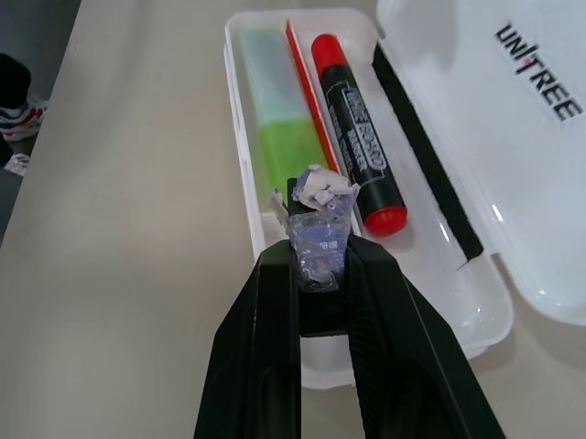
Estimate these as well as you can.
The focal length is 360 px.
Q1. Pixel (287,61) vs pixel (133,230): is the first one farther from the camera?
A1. yes

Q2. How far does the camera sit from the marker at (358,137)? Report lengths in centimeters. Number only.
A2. 16.7

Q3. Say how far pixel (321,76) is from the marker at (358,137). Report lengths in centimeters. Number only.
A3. 5.0

